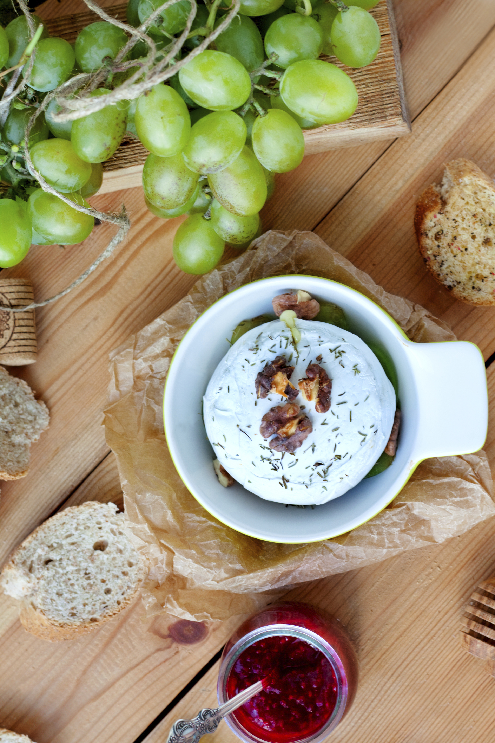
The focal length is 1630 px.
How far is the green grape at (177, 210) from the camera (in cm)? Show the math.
Opposite edges: (145, 204), (198, 193)
Physical size: about 2.6 cm
Size in the image = sqrt((198 - 145)^2 + (204 - 193)^2) = 54 px
Distance from the camera = focal length * physical size / size in the image = 1630 * 2.6 / 54 = 78.5 cm
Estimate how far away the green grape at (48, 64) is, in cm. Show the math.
Opposite edges: (57, 37), (45, 92)
Physical size: about 2.5 cm
Size in the image = sqrt((57 - 45)^2 + (92 - 37)^2) = 56 px
Distance from the camera = focal length * physical size / size in the image = 1630 * 2.5 / 56 = 72.8 cm
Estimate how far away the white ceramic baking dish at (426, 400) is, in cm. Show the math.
Opposite edges: (162, 408), (487, 408)
Physical size: about 15.0 cm
Size in the image = 487 - 162 = 325 px
Distance from the camera = focal length * physical size / size in the image = 1630 * 15.0 / 325 = 75.2 cm
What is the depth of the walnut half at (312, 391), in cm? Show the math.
Opposite edges: (316, 363), (316, 411)
Physical size: about 2.2 cm
Size in the image = 411 - 363 = 48 px
Distance from the camera = focal length * physical size / size in the image = 1630 * 2.2 / 48 = 74.7 cm
